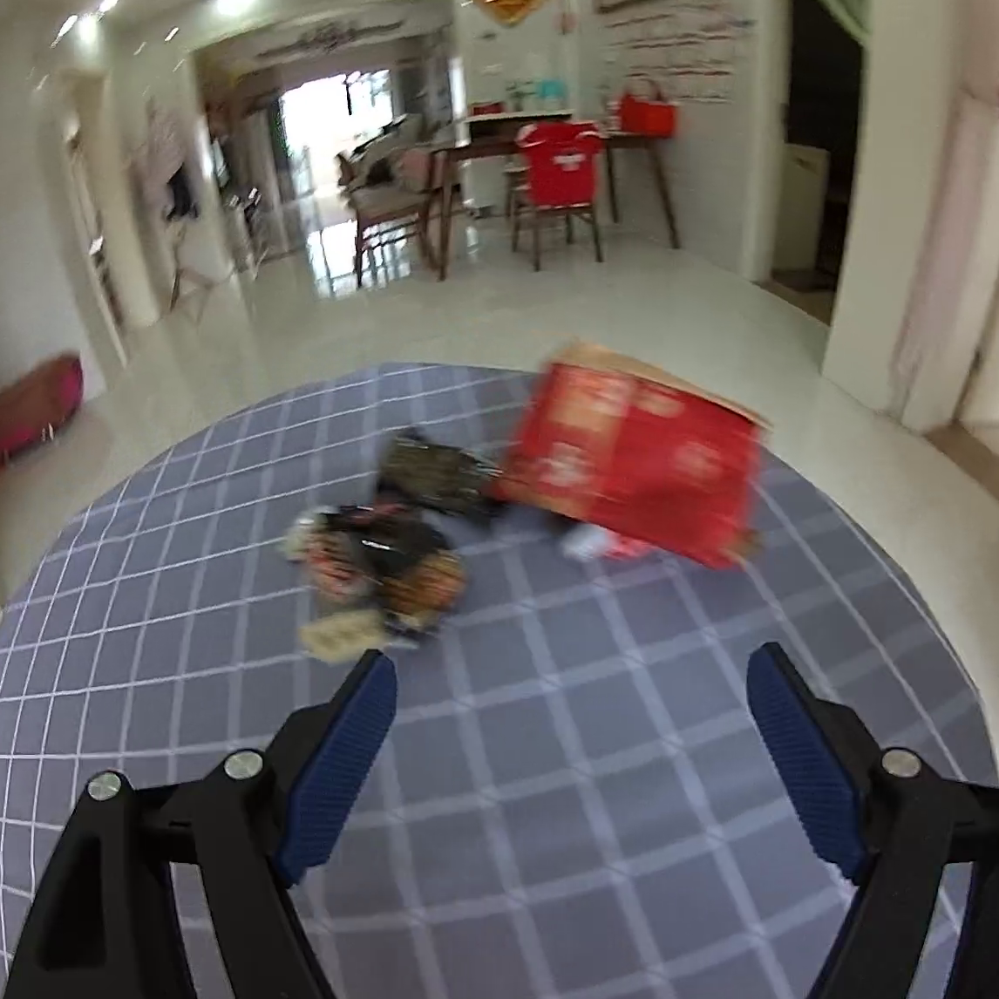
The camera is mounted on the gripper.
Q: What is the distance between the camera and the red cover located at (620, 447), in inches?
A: 8.9 inches.
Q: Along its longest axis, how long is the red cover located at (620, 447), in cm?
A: 10.5 centimeters end to end.
